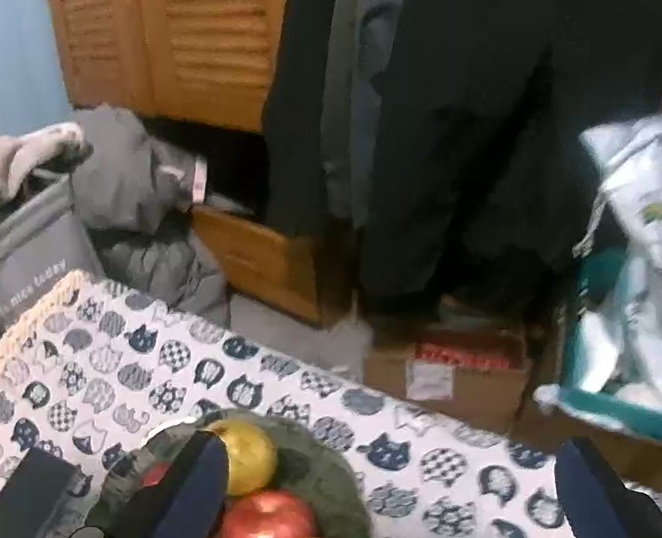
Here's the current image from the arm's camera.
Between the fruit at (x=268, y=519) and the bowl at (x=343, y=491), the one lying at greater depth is the bowl.
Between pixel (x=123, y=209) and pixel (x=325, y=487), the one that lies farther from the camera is pixel (x=123, y=209).
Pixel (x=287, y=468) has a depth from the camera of 0.417 m.
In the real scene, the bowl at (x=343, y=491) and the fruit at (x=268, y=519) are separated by 0.087 m, point to point.
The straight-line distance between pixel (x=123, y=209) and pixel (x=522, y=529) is 0.794 m.
